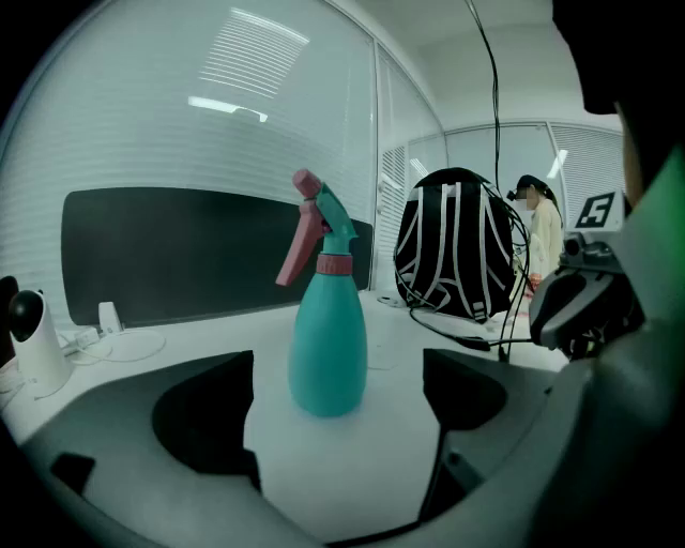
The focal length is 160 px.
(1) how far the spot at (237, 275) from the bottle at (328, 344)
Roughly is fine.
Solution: 29 centimeters
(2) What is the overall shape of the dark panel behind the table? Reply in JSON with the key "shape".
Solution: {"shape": "rectangle"}
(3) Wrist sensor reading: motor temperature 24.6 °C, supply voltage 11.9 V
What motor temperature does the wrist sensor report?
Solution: The wrist sensor reports a motor temperature of 24.6 °C.
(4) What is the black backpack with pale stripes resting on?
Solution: The backpack is resting on the white table.
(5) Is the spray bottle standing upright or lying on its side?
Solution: Standing upright
